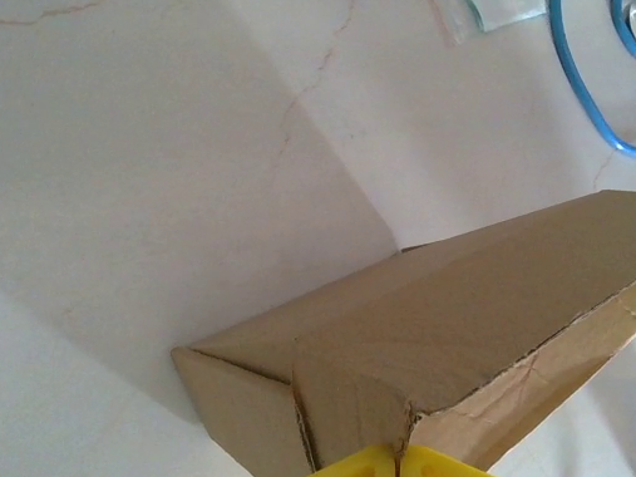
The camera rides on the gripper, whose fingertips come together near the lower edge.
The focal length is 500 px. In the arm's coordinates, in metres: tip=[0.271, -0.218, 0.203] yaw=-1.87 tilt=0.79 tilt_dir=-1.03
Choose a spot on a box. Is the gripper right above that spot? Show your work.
Box: at (491, 304)
Spot straight below the gripper: (307, 438)
Gap right in the picture ~ 0.036 m
Gap up in the picture ~ 0.034 m
Picture right, in the arm's axes = (cos(yaw), sin(yaw)) = (cos(-1.87), sin(-1.87)) = (-0.295, -0.956)
Picture up, in the arm's axes = (-sin(yaw), cos(yaw)) = (0.956, -0.295)
Move = gap right * picture right + gap up * picture up = 0.036 * (-0.295, -0.956) + 0.034 * (0.956, -0.295) = (0.022, -0.044) m
Goal = tip + move = (0.271, -0.218) + (0.022, -0.044) = (0.293, -0.262) m
Length of the move = sqrt(0.022**2 + (-0.044)**2) = 0.049 m
Lined up (within 0.02 m)? 0.049 >= 0.02, so no
